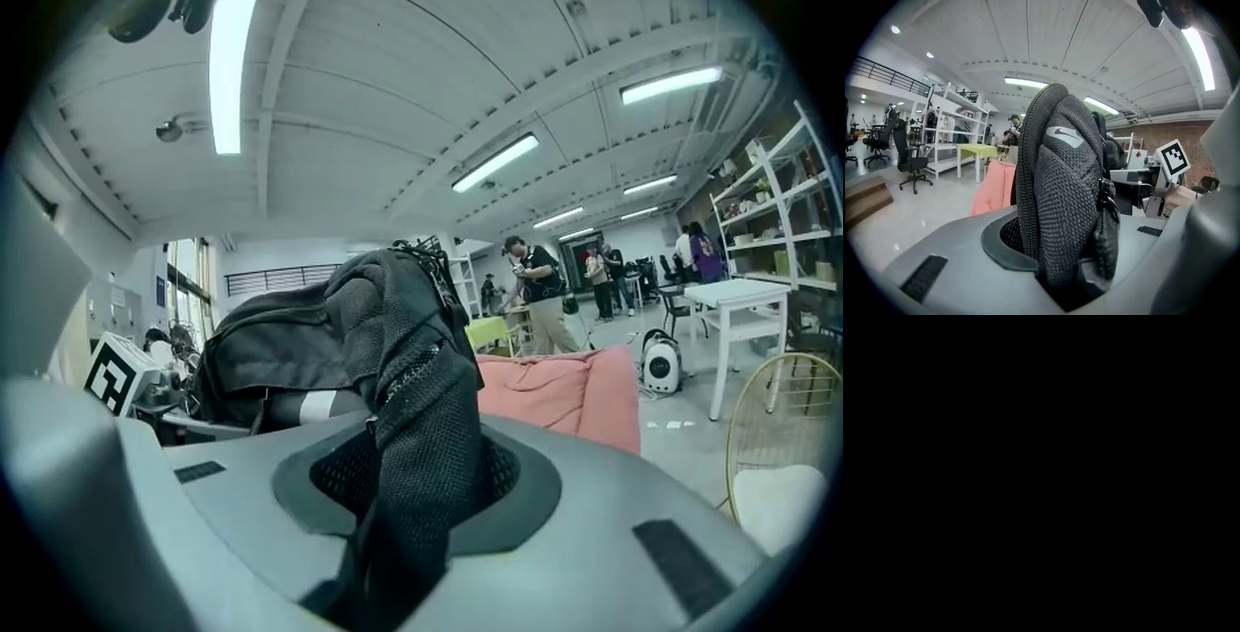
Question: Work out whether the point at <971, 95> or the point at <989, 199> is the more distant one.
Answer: The point at <971, 95>

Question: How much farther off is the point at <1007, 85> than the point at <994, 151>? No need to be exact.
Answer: 0.5 m

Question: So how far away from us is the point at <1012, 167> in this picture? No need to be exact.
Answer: 0.7 m

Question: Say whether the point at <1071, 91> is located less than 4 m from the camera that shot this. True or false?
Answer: True

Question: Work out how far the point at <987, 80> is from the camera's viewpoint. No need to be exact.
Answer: 2.3 m

